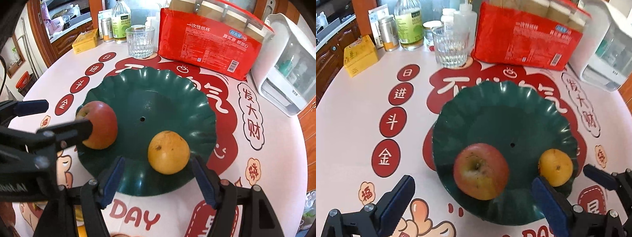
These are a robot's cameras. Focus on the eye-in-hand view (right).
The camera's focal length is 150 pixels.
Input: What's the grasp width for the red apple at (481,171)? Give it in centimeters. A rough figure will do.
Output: 6
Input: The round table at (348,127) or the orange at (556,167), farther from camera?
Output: round table
